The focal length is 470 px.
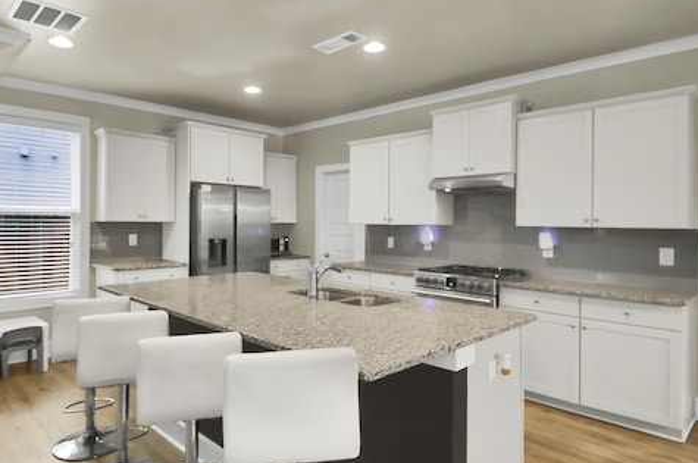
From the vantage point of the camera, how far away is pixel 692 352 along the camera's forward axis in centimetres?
336

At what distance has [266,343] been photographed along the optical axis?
1758mm

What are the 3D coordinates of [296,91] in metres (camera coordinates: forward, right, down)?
(4.71, -0.54, -1.41)

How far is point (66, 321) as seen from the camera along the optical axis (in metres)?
2.56

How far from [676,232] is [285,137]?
4.64 m

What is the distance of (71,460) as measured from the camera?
2.56 metres

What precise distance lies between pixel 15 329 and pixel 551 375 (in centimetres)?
434

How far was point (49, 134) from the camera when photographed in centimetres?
441

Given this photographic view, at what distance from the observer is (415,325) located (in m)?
2.05

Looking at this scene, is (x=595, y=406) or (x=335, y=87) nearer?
(x=595, y=406)

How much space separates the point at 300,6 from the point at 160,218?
297 cm

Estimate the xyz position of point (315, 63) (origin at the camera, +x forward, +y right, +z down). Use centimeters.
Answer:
(388, -29, -139)

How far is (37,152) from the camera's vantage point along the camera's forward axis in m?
4.33

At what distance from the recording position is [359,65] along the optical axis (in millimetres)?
3921

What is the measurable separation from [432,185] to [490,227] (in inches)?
26.1

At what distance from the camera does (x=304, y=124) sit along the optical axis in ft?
20.4

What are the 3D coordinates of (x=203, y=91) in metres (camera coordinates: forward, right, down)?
(4.65, -1.48, -1.41)

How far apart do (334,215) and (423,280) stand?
84.0 inches

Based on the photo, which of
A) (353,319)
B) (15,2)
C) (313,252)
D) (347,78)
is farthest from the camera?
(313,252)

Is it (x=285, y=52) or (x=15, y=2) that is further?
(x=285, y=52)

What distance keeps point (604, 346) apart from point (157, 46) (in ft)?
12.5

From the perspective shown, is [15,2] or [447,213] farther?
[447,213]

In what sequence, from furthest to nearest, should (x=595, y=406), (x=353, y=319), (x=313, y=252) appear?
(x=313, y=252) → (x=595, y=406) → (x=353, y=319)
